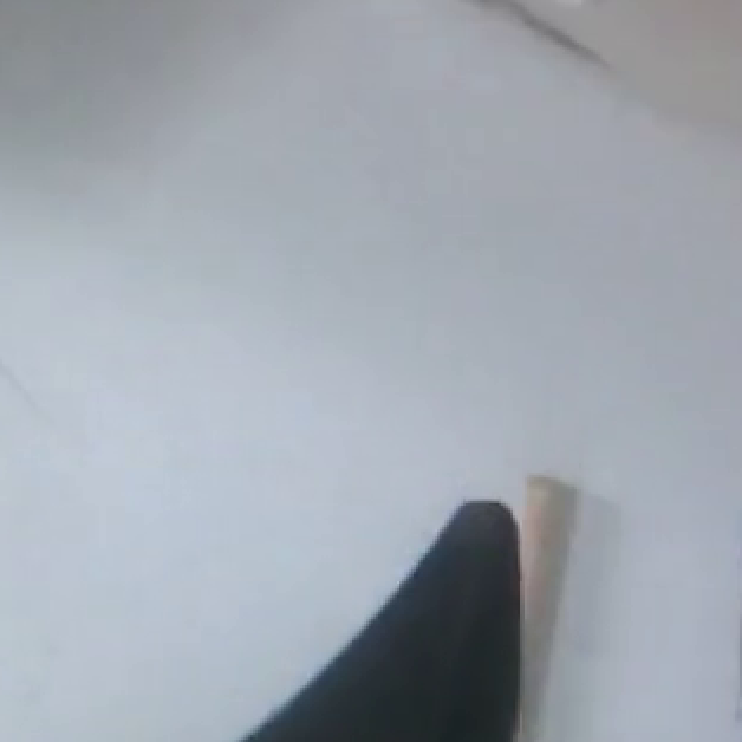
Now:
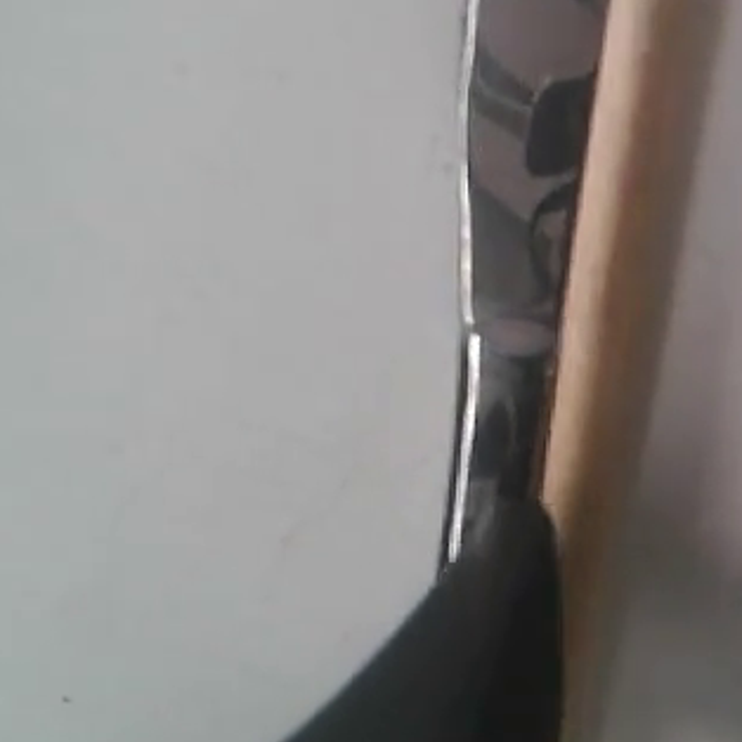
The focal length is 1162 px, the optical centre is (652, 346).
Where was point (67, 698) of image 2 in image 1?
out of view
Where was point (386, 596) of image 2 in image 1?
out of view
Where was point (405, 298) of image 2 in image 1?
out of view
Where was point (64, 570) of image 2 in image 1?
out of view
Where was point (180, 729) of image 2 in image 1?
out of view
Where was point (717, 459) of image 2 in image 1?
out of view
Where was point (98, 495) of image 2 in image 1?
out of view
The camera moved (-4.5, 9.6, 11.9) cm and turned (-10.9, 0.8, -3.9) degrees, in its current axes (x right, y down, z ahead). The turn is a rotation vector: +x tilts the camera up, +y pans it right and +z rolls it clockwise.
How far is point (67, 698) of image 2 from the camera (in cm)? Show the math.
Match in image 1: out of view, so can't triangulate
Depth ~ 13.8 cm
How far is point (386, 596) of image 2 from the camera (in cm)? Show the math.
Match in image 1: out of view, so can't triangulate
Depth ~ 13.3 cm
